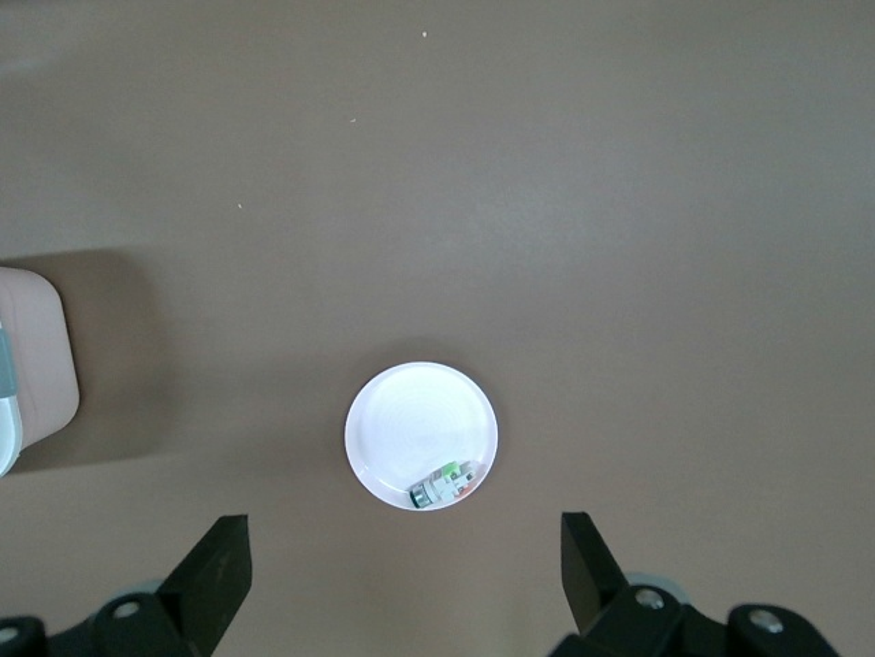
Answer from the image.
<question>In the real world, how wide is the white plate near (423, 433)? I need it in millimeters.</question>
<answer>About 187 mm</answer>
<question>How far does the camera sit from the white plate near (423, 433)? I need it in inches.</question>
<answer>About 25.7 in</answer>
